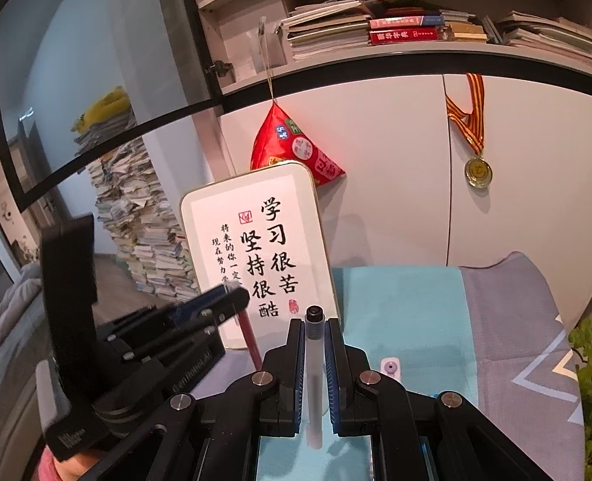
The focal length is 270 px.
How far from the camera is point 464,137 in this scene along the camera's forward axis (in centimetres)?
39.7

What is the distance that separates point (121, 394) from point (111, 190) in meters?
1.327

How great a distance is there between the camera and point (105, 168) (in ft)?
3.285

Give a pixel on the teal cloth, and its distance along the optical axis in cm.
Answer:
[401, 303], 36.7 cm

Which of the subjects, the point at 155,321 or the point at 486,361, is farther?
the point at 486,361

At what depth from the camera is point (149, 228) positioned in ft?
3.585

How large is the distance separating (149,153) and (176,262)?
0.597 meters

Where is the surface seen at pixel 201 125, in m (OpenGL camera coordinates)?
(-0.234, 0.285, -0.583)

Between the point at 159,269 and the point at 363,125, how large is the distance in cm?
121.7

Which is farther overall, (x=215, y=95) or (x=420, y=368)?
(x=215, y=95)

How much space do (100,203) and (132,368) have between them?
1.500 meters

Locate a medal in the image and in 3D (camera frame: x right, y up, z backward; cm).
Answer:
(477, 170), at (35.6, 14.7, -42.5)

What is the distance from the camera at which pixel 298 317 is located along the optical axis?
0.349m

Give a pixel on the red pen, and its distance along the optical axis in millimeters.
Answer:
(248,336), 221 millimeters

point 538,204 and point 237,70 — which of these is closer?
point 538,204

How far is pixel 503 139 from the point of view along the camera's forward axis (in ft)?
1.236

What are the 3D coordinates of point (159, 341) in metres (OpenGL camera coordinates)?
(-0.080, -0.056, -0.131)

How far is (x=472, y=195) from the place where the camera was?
472 mm

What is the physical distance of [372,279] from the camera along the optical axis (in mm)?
429

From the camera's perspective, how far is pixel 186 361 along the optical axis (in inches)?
4.47

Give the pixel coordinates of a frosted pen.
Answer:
(314, 377)
